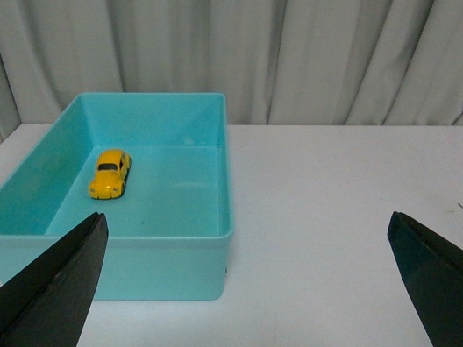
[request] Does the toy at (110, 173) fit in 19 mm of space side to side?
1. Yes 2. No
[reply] 2.
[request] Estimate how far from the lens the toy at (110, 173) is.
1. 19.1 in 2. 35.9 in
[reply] 1.
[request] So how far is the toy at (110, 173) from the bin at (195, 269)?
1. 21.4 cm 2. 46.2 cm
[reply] 1.
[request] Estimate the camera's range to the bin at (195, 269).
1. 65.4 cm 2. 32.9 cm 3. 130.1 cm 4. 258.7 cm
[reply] 2.
